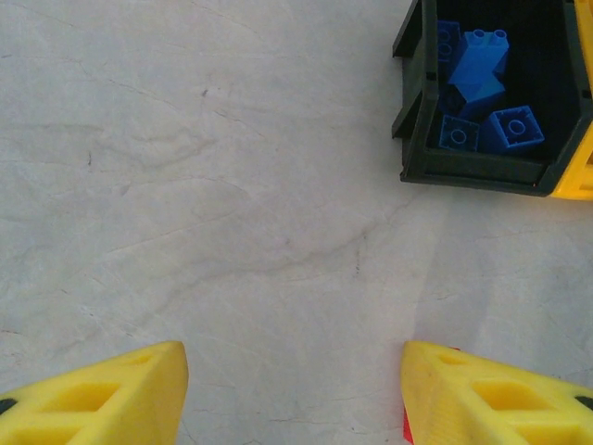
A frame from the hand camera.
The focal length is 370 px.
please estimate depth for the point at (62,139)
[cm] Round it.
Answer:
Estimated at 31 centimetres.
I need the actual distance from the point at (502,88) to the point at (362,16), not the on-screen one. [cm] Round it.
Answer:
About 16 centimetres.
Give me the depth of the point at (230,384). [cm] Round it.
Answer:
Its depth is about 26 centimetres.
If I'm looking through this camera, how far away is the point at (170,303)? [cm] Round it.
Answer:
Approximately 27 centimetres.
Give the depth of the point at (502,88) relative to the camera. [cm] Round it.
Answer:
Approximately 30 centimetres.
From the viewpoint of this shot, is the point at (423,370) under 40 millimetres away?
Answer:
No.
